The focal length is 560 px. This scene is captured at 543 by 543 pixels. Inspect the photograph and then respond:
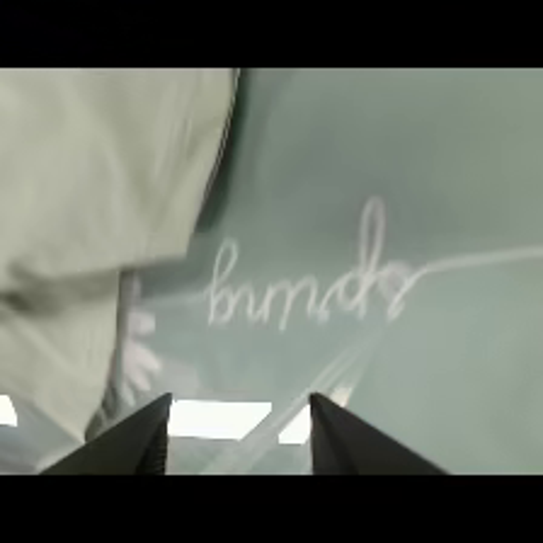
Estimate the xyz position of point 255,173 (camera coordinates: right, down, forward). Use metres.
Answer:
(0.008, -0.051, 0.221)

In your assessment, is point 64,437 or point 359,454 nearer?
point 359,454

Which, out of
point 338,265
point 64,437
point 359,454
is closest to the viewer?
point 359,454

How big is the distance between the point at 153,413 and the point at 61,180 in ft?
0.523

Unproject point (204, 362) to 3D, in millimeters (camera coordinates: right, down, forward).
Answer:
(-16, 31, 279)

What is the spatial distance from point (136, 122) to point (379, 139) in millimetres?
109

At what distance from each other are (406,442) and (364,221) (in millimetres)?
95

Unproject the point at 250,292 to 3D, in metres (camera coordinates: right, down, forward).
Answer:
(0.007, -0.004, 0.246)

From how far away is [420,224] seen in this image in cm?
19.3

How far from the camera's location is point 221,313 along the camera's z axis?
0.260 m

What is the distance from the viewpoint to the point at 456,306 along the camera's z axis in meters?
0.197

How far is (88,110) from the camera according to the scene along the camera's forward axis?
0.255 meters

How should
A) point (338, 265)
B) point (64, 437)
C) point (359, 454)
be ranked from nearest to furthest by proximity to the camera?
point (359, 454)
point (338, 265)
point (64, 437)

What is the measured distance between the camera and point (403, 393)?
22.3 cm

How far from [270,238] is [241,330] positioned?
5.1cm

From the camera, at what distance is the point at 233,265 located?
0.245 m

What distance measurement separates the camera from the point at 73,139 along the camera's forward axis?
267mm

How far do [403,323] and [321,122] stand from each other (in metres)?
0.080

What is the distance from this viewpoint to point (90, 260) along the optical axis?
0.959ft

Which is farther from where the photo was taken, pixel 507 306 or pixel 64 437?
pixel 64 437

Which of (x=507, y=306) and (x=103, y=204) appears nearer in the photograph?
(x=507, y=306)

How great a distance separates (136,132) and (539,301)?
0.172m

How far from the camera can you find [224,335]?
0.869 ft
